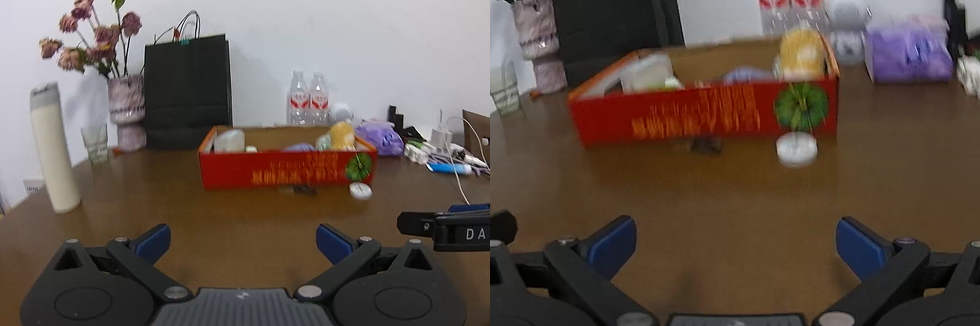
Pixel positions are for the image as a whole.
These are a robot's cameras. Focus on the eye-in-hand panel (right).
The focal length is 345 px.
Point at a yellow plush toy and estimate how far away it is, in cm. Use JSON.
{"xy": [801, 52], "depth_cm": 40.4}
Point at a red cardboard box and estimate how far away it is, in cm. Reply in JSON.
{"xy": [707, 113], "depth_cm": 37.6}
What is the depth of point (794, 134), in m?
0.373
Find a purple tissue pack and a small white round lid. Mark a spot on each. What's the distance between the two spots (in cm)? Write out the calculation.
Purple tissue pack: pixel (908, 54), depth ≈ 47.1 cm
Small white round lid: pixel (797, 149), depth ≈ 33.7 cm
Difference across the image ≈ 24.8 cm
Depth difference = 47.1 - 33.7 = 13.4 cm
Total distance = √(difference across the image² + depth difference²) = √(24.8² + 13.4²) = 28.2 cm
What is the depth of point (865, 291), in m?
0.065
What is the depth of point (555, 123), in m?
0.543
